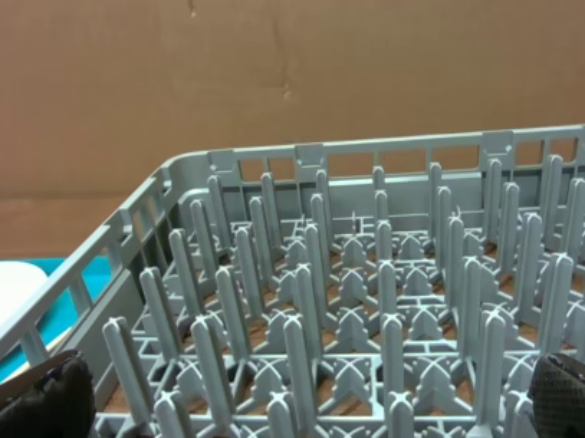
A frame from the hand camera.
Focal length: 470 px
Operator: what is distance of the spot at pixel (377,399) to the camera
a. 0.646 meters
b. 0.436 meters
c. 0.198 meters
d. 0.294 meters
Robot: d. 0.294 meters
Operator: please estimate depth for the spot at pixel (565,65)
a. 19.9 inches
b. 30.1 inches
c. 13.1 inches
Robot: a. 19.9 inches
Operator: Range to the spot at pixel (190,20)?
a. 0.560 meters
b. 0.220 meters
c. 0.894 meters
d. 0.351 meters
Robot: a. 0.560 meters
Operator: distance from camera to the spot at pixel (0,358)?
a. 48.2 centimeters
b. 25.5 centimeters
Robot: b. 25.5 centimeters
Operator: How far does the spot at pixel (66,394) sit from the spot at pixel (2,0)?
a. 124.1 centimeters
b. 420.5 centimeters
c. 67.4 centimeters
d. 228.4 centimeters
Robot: c. 67.4 centimeters
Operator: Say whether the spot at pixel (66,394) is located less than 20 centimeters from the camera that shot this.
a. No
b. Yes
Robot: b. Yes
